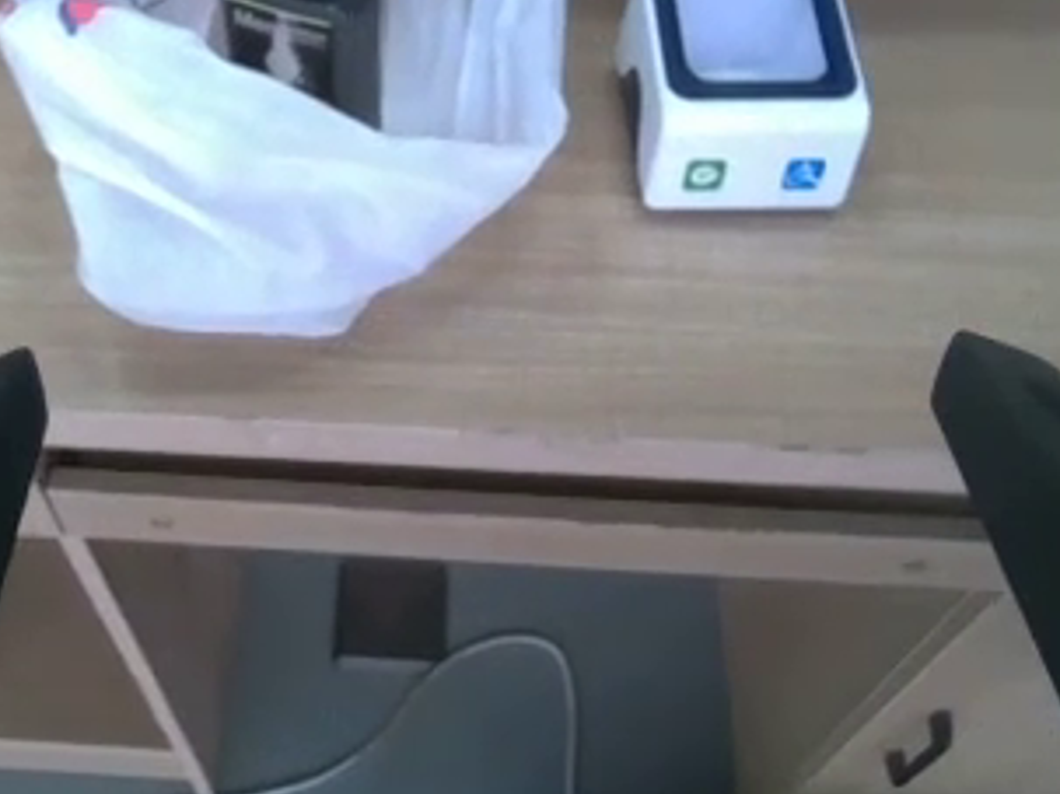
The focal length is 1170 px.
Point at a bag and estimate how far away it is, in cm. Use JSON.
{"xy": [257, 211], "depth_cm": 45.7}
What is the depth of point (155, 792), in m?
1.114
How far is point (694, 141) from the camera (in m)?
0.512
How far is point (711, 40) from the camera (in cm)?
52.2
